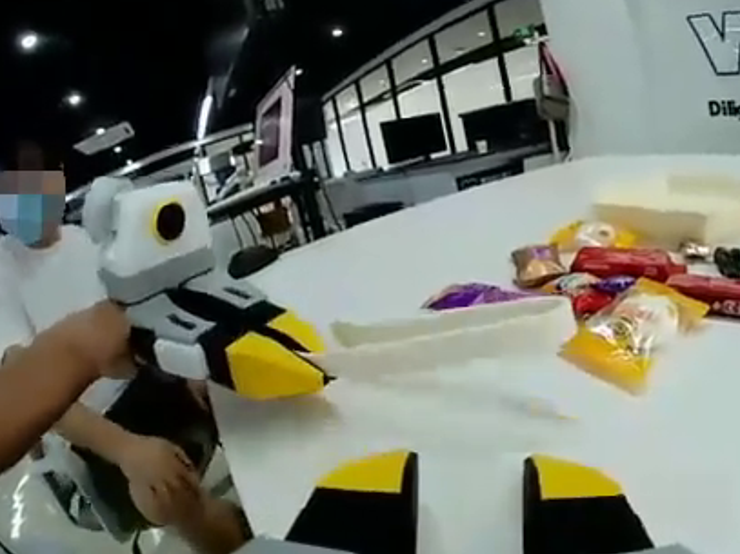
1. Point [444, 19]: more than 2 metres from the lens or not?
yep
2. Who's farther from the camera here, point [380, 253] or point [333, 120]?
Point [333, 120] sits farther back.
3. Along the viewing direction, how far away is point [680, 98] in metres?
About 1.71 metres.
